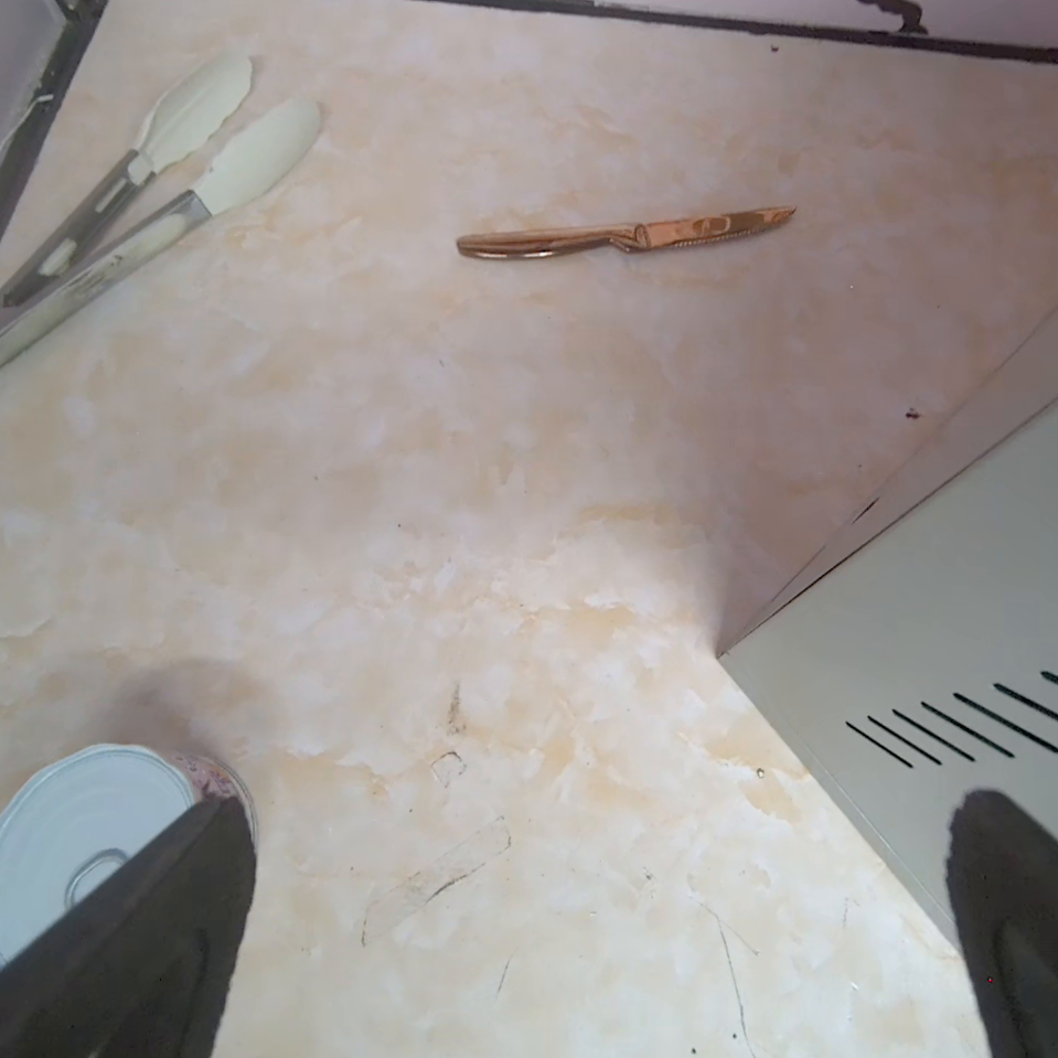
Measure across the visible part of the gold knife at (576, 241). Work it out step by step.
Physical size ~ 20.5 cm
Endpoints: (459, 252), (784, 222)
Size in the image = sqrt((784 - 459)**2 + (252 - 222)**2) = 326 px
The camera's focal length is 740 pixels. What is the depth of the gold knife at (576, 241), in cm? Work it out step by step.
Depth = focal length * physical size / size in the image = 740 * 20.5 / 326 = 46.5 cm
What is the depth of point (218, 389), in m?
0.399
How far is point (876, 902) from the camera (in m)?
0.324
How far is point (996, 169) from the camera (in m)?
0.513
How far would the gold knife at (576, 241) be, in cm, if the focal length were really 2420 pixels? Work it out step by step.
Depth = focal length * physical size / size in the image = 2420 * 20.5 / 326 = 152.2 cm
